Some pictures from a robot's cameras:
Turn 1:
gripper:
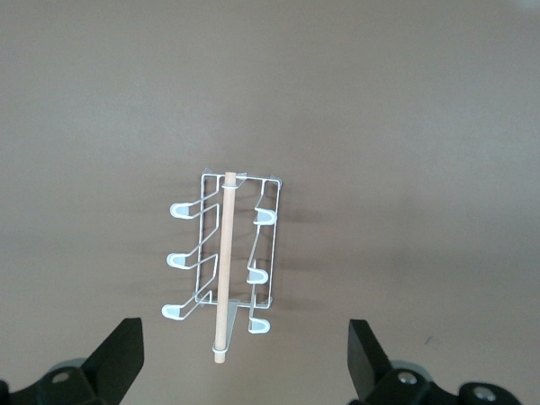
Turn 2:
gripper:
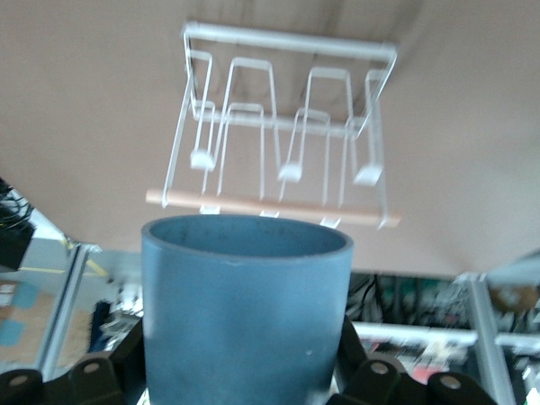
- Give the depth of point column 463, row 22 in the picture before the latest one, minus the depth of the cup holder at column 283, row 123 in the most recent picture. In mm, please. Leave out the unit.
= 78
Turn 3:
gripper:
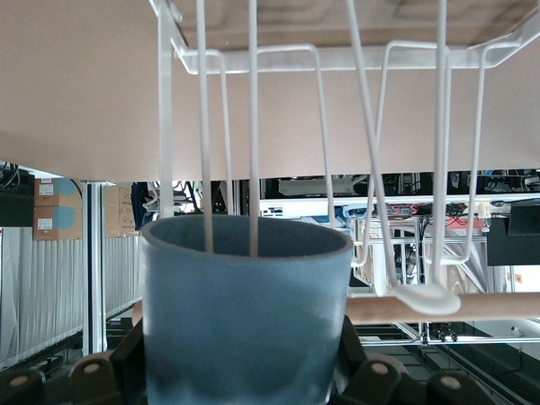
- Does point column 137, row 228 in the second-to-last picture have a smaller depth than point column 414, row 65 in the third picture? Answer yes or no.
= no
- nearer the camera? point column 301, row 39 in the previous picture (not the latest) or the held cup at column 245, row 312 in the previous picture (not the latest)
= held cup at column 245, row 312 in the previous picture (not the latest)
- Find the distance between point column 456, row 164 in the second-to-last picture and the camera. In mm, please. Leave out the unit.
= 551
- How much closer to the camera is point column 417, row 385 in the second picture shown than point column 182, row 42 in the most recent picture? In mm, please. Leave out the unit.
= 120
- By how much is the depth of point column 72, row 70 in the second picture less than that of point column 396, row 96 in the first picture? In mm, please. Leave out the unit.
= 154
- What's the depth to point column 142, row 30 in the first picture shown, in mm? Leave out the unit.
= 573
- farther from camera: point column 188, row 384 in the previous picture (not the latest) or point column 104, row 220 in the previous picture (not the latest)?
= point column 104, row 220 in the previous picture (not the latest)
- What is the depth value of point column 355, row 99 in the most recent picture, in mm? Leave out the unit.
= 356
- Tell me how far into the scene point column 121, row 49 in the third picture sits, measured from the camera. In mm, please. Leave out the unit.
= 243
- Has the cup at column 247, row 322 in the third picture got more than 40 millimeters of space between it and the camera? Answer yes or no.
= yes
